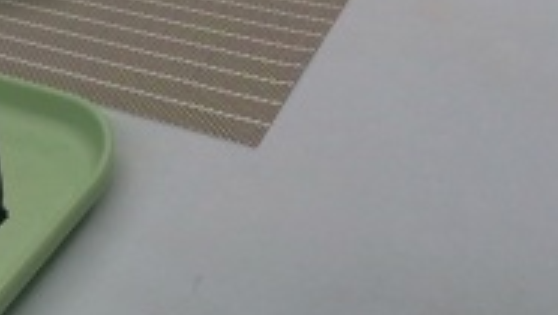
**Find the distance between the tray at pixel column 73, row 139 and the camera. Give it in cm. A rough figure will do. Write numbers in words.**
Twenty-three centimetres.

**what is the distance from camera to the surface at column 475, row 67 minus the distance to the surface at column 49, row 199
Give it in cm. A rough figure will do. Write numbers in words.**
Six centimetres.

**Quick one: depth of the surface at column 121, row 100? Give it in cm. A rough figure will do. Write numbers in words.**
Twenty-five centimetres.

